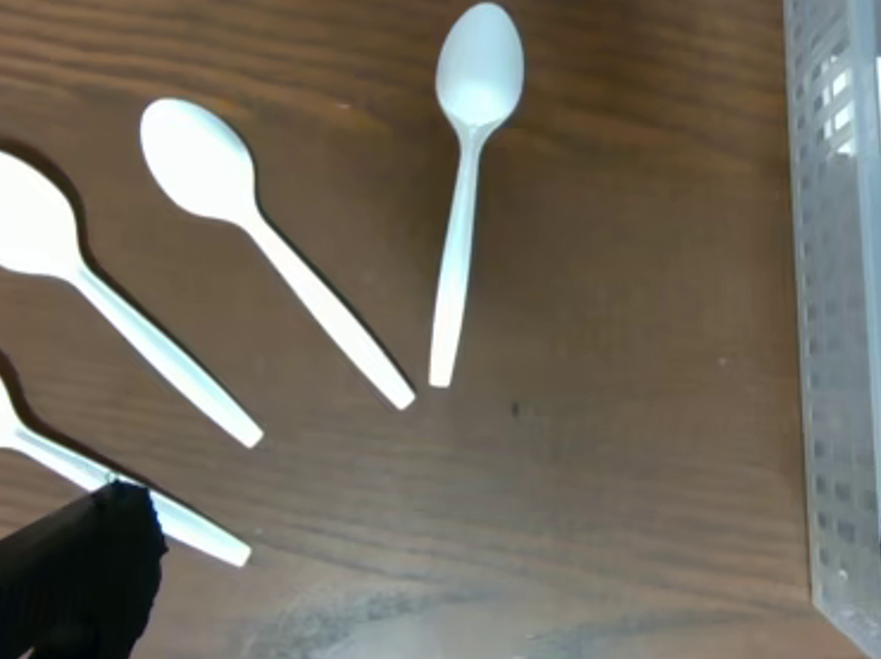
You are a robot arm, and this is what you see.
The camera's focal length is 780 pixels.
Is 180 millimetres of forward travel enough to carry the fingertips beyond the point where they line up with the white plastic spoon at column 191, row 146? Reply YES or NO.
NO

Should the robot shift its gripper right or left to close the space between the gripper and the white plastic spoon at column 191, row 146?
left

